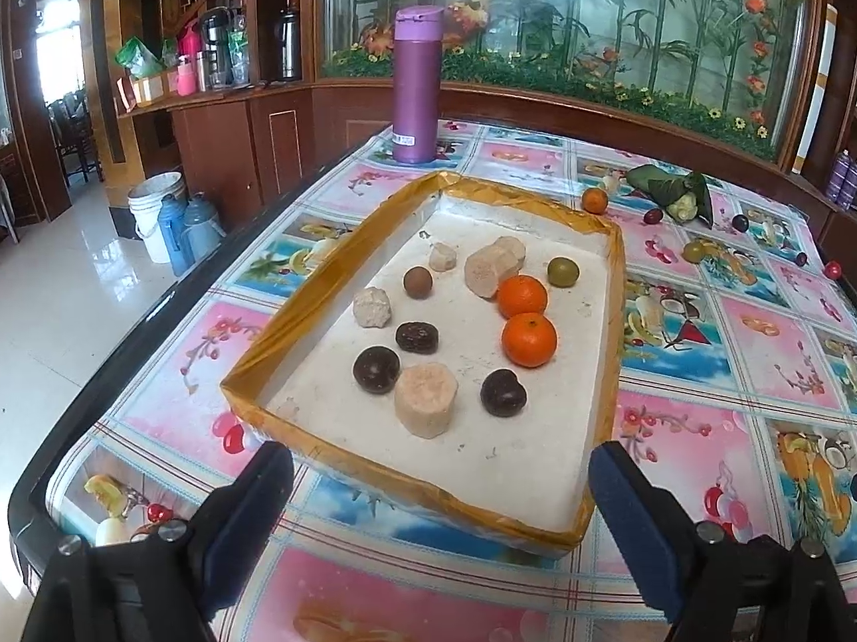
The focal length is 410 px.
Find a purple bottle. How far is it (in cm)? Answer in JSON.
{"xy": [418, 26], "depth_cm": 39.5}
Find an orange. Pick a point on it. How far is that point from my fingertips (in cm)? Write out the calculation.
Where the fingertips would meet: pixel (438, 439), depth ~ 13.1 cm
Orange: pixel (529, 338), depth ~ 24.4 cm
Forward = object depth - fingertip depth = 24.4 - 13.1 = 11.3 cm
Right of the fingertips ~ 5.5 cm
Down from the fingertips ~ -3.1 cm
Total distance = sqrt(forward**2 + right**2 + down**2) = sqrt(11.3**2 + 5.5**2 + (-3.1)**2) = 12.9 cm
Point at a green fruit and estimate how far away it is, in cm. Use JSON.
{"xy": [562, 272], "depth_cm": 31.4}
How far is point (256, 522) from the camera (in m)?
0.08
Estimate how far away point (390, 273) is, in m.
0.32
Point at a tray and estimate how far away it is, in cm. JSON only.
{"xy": [506, 479], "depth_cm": 20.1}
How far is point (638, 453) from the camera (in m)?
0.21
